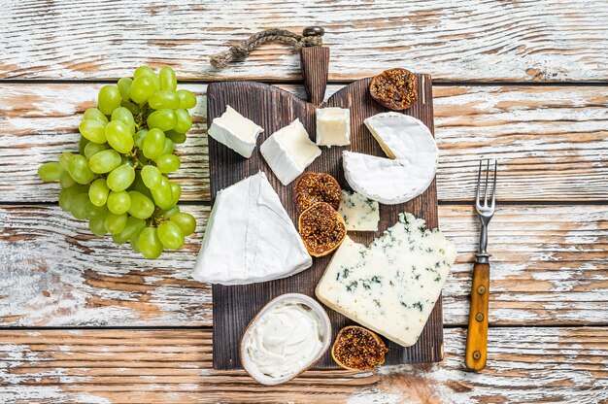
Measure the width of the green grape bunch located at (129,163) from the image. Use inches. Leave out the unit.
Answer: 5.7
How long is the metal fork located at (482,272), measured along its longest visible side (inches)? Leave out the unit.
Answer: 7.3
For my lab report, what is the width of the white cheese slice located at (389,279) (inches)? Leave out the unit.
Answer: 4.1
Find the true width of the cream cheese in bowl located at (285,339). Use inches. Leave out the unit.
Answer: 2.4
